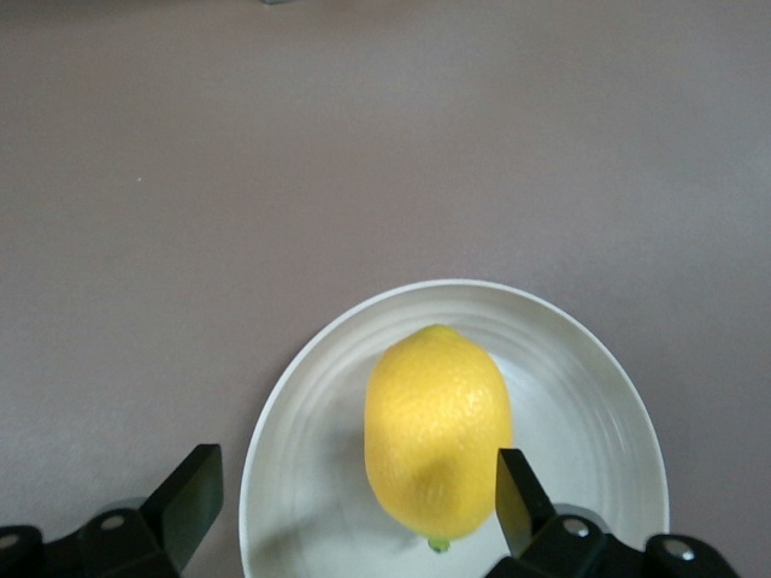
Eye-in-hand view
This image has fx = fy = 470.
At what distance from the camera does the yellow lemon appear?
16.9 cm
Longest visible extent of the yellow lemon?
8.8 cm
Depth to the beige plate, please.
23.3 cm
